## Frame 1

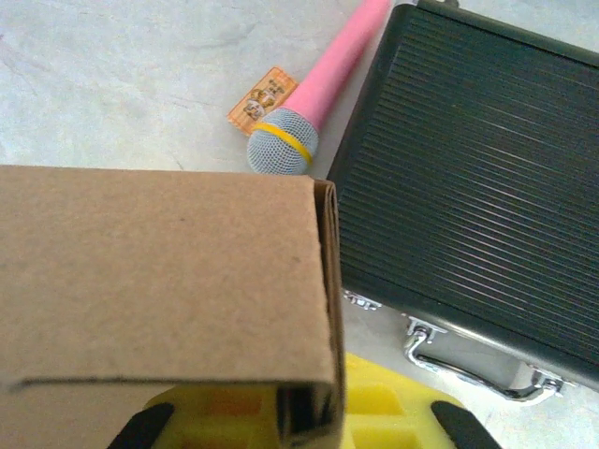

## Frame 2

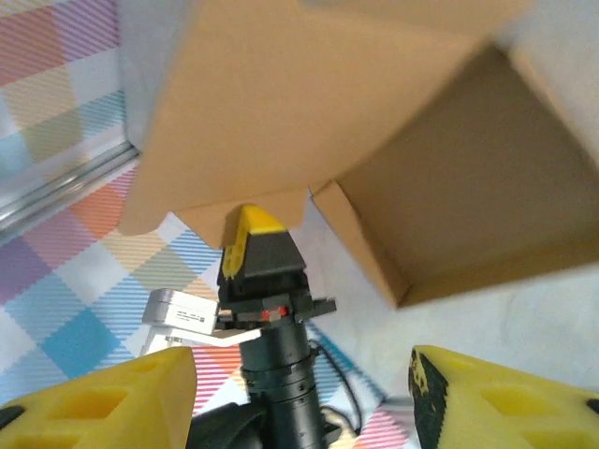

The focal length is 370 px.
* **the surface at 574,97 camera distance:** 23 centimeters
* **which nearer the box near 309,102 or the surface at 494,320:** the box near 309,102
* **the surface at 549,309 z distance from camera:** 34 centimeters
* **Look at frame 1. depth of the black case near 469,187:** 23 centimeters
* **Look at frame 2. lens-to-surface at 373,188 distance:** 36 centimeters
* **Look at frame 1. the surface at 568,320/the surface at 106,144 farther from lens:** the surface at 106,144
